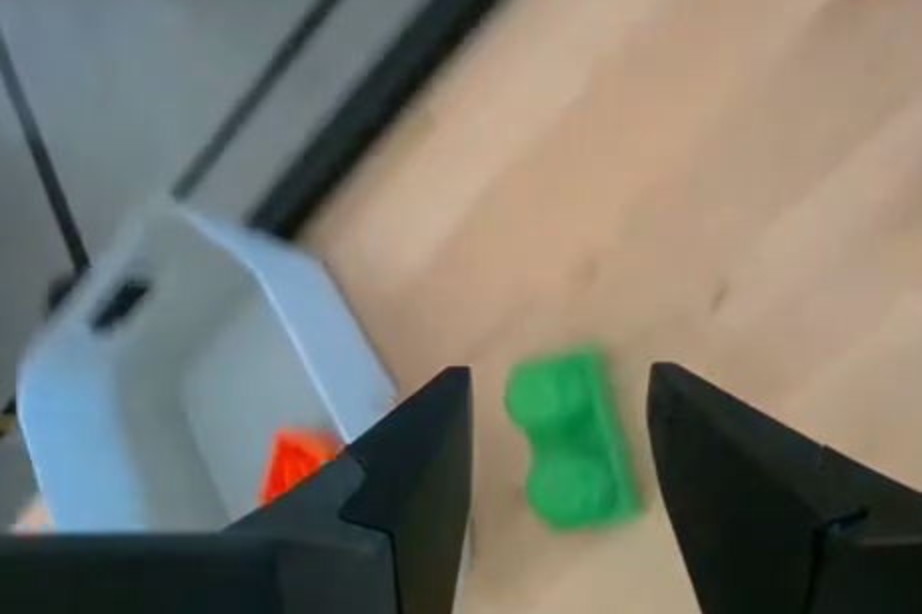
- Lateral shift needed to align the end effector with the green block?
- 1.4 centimetres right
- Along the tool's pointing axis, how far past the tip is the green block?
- approximately 9.5 centimetres
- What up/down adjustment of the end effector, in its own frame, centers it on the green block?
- 7.3 centimetres down
